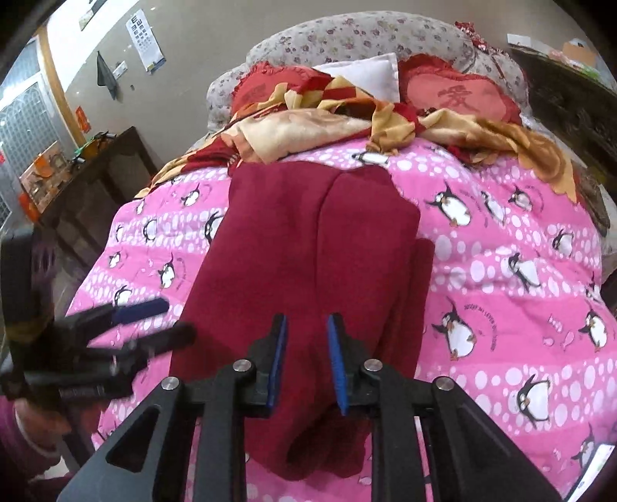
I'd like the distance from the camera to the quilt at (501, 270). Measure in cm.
17.4 cm
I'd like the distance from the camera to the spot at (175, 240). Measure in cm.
33.1 cm
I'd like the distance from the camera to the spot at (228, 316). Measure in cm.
15.5 cm
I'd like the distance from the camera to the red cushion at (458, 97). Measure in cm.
47.1 cm
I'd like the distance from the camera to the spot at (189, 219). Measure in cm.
32.2 cm
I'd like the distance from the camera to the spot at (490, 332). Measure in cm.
16.4 cm
